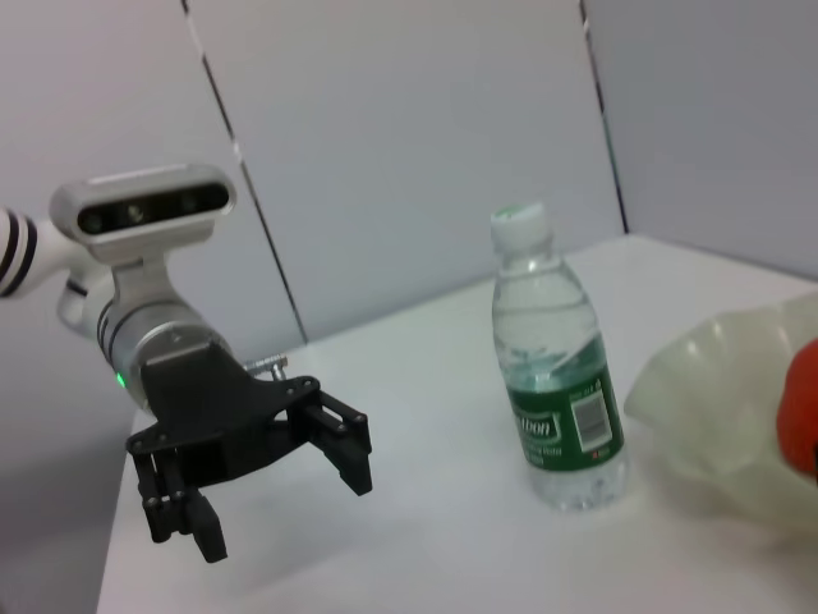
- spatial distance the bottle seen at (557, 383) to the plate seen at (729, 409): 5.4 inches
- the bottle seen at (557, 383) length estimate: 7.0 inches
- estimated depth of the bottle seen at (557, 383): 16.2 inches
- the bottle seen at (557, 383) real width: 2.2 inches
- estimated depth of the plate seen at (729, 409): 18.8 inches
